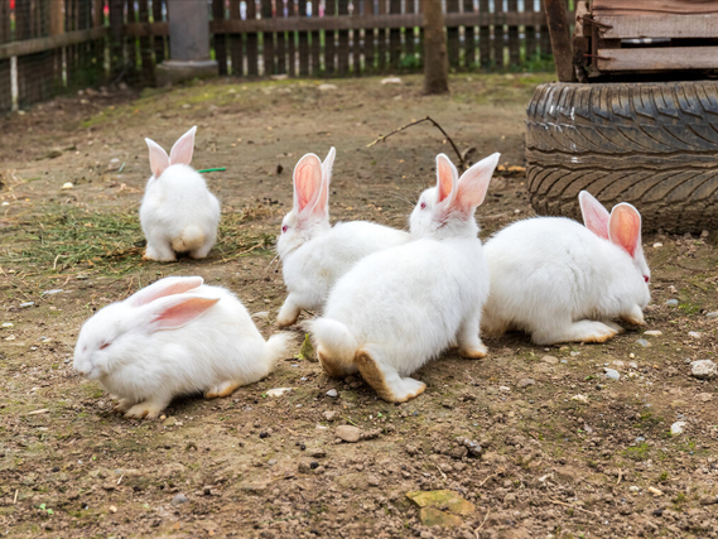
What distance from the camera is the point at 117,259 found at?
5.38 meters

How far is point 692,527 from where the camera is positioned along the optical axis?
8.29 feet

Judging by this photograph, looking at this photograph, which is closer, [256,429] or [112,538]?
[112,538]

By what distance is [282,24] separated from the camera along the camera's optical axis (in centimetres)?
1319

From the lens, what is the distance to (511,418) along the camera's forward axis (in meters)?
3.12

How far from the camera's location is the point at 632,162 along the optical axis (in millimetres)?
4759

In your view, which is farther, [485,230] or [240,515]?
[485,230]

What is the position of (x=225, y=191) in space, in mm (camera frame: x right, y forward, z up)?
(-1066, 6994, 624)

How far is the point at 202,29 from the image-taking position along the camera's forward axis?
12.7 metres

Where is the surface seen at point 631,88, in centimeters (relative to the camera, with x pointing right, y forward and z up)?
(149, 478, 99)

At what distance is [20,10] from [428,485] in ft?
32.9

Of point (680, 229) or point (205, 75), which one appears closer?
point (680, 229)

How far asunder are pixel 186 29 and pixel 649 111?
30.5ft

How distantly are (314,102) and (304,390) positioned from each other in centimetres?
793

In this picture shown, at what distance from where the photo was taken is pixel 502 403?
127 inches

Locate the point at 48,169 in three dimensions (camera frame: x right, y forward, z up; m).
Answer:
(-2.83, 8.00, 0.91)

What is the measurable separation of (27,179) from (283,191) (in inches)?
92.8

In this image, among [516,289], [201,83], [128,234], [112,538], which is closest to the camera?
[112,538]

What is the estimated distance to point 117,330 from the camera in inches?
129

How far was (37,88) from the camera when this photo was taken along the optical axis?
11.6 metres

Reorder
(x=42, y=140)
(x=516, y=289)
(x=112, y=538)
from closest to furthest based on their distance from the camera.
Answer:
(x=112, y=538) → (x=516, y=289) → (x=42, y=140)

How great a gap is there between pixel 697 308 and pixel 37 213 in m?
4.60

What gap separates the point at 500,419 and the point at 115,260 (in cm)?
306
